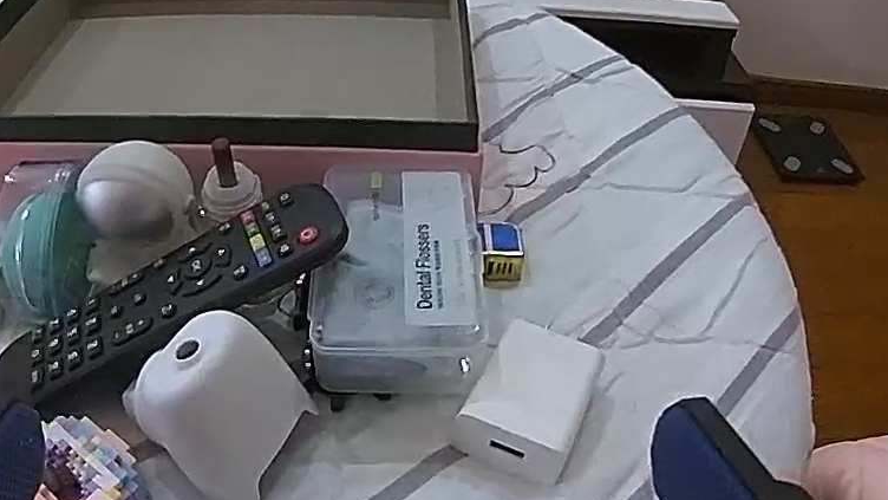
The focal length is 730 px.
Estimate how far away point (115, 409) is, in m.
0.26
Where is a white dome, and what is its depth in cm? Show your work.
Pixel: (222, 407)
Endpoints: (169, 343), (273, 463)
Apparent size = √((273 - 169)² + (463 - 343)²) = 159 px
Actual size ≈ 5.1 cm
Depth = focal length · actual size / apparent size = 730 · 5.1 / 159 = 23.4 cm
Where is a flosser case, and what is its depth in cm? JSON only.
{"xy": [405, 289], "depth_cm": 24.7}
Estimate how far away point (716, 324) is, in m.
0.28
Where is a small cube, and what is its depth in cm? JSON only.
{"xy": [502, 253], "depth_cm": 30.0}
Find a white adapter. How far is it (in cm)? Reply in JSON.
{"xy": [529, 401], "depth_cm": 23.3}
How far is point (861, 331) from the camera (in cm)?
110.3
